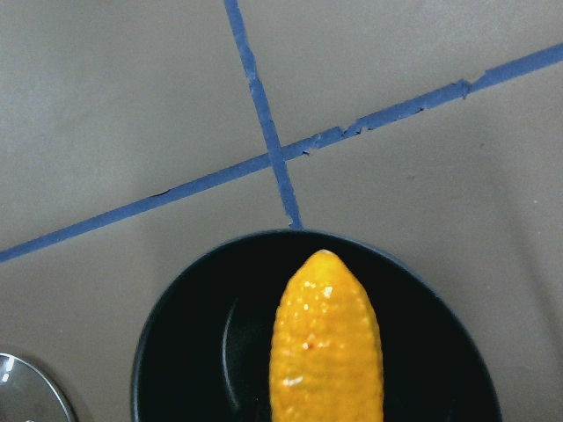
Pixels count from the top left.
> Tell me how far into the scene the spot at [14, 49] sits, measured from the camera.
Approximately 372 millimeters.
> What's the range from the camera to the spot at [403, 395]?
Approximately 249 millimeters.
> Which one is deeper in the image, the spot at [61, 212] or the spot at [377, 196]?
The spot at [61, 212].
